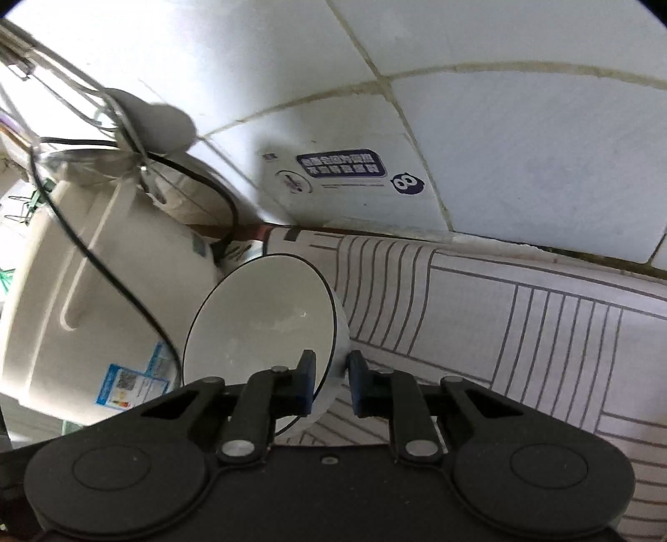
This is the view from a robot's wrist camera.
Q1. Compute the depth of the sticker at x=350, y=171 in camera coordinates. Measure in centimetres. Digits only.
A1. 18.6

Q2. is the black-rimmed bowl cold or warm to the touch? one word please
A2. unknown

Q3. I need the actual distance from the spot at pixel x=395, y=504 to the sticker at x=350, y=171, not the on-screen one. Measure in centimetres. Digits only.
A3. 18.0

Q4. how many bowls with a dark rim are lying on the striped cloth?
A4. just one

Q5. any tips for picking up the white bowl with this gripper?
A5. pinch the rim gently

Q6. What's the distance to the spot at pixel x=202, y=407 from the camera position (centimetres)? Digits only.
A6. 7.2

